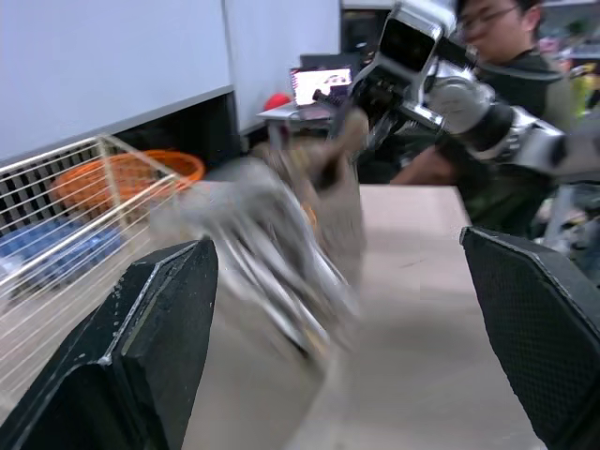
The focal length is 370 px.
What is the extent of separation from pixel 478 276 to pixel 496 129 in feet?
1.214

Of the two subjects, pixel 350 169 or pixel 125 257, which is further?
pixel 125 257

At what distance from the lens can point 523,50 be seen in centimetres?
90.4

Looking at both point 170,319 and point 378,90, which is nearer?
point 170,319

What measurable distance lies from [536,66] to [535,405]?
1.058 metres

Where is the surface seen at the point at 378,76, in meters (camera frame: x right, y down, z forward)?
(0.066, -0.129, 0.322)

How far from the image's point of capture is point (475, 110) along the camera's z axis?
0.391 meters

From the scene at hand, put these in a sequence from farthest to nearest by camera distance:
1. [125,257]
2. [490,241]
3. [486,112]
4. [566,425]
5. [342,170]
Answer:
[125,257]
[486,112]
[342,170]
[490,241]
[566,425]

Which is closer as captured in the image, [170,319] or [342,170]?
[170,319]

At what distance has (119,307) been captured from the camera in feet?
0.208

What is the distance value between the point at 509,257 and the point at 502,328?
0.017 metres

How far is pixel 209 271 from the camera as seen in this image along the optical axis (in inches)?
3.72

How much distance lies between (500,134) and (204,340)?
418 millimetres

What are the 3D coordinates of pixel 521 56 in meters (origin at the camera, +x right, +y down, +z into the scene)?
(0.539, -0.411, 0.902)

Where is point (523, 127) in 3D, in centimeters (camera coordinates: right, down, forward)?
(24.3, -10.6, 40.4)

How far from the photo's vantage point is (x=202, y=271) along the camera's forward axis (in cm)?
8.8

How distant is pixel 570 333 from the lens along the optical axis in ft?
0.201

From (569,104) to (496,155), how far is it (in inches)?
25.68

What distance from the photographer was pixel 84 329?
60mm

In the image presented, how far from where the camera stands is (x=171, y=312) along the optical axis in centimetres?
6.7

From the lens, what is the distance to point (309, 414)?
1.135 ft

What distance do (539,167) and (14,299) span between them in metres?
0.679

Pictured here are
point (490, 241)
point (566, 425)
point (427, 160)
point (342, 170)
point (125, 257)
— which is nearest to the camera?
point (566, 425)
